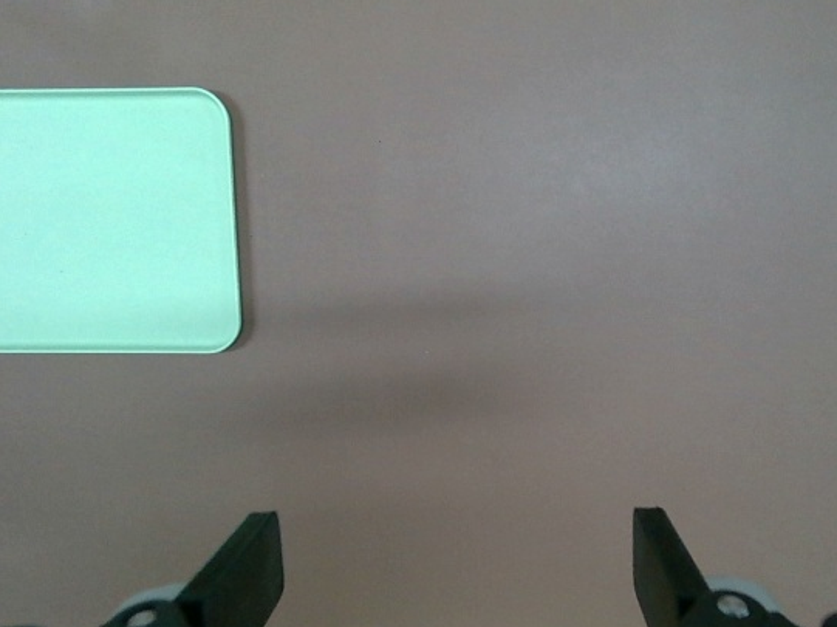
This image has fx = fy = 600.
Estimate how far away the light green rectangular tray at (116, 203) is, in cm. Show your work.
True span ≈ 26.4 cm
Opposite edges: (119, 90), (119, 350)
Span in pixels = 350 - 90 = 260 px
Depth = focal length * true span / span in pixels = 600 * 26.4 / 260 = 60.9 cm
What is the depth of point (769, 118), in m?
0.57
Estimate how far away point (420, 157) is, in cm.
59.0
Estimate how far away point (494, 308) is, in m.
0.60
